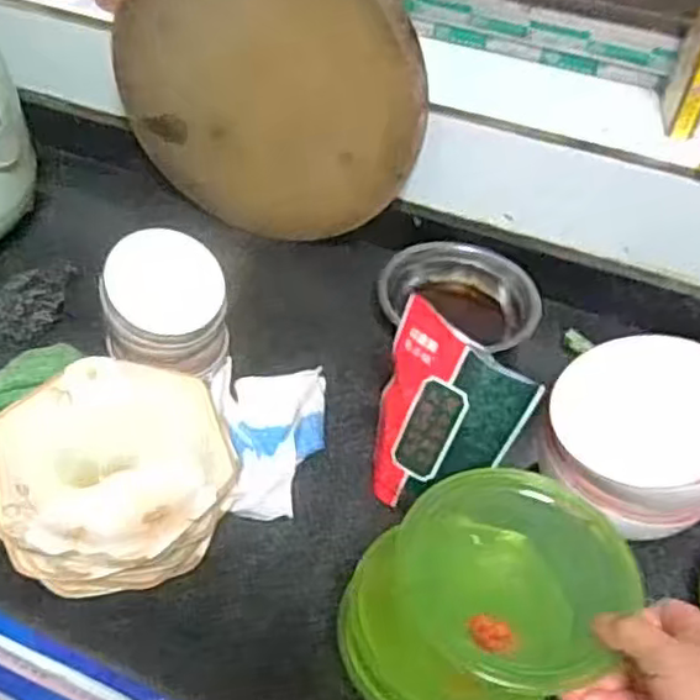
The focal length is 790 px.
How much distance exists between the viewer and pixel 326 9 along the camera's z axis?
0.750 metres

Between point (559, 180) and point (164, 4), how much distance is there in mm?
438

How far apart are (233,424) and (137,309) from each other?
0.135 metres

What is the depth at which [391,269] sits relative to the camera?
856 mm

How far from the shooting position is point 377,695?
1.801 feet

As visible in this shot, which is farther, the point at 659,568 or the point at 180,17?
the point at 180,17

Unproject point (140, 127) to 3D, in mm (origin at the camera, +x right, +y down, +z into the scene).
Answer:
(-241, -251, 893)

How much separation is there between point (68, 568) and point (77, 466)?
0.302ft

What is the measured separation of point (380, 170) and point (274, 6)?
189mm

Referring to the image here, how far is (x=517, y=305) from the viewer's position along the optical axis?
866 millimetres

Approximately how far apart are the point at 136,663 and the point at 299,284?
439 millimetres

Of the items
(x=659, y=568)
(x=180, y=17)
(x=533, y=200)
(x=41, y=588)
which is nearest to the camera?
(x=41, y=588)

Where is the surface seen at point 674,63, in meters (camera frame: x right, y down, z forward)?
(0.305, -0.272, 0.834)

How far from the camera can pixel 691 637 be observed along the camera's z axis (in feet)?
1.496

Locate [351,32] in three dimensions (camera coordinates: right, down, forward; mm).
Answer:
(-3, -290, 758)

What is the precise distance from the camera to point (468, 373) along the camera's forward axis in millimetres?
639

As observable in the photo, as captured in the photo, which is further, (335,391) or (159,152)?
(159,152)

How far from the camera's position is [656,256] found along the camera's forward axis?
34.05 inches

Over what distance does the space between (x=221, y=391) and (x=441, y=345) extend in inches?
8.43

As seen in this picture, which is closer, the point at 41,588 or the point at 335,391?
the point at 41,588

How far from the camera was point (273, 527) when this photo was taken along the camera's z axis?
2.258 ft

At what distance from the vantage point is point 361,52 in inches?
30.19

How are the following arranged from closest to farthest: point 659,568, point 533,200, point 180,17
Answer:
point 659,568 < point 180,17 < point 533,200
